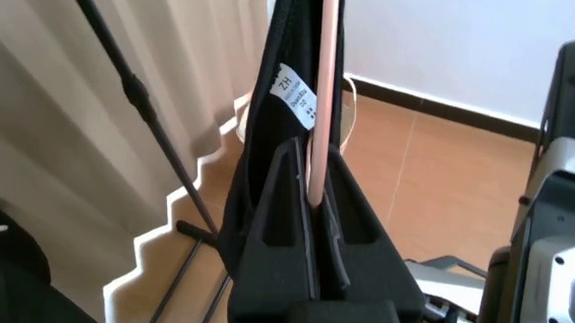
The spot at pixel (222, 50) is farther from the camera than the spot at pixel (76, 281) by 0.3 m.
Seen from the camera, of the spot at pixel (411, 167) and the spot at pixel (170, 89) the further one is the spot at pixel (411, 167).
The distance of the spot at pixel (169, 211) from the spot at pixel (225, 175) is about 0.3 m.
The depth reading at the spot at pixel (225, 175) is 1.4 m.
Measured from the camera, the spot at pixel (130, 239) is 1.1 m away.
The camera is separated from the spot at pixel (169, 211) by 1.2 m.
